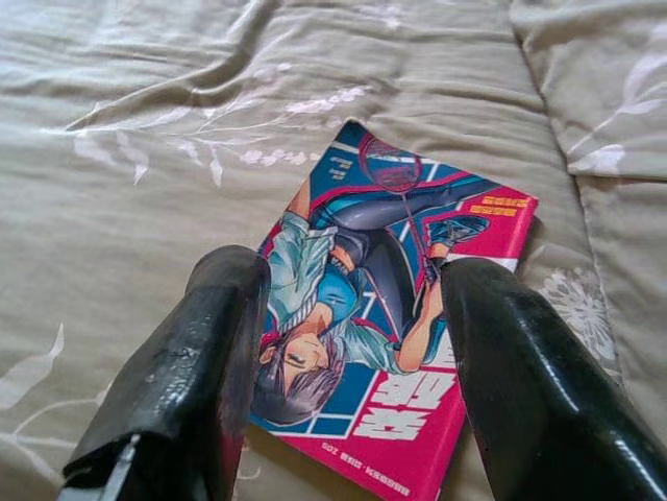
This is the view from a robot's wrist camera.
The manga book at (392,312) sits 0.25 meters from the camera.
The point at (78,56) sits 0.38 meters from the camera.
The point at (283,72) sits 0.38 meters from the camera.
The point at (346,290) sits 0.26 meters from the camera.
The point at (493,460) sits 0.08 meters from the camera.
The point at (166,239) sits 0.29 meters from the camera.
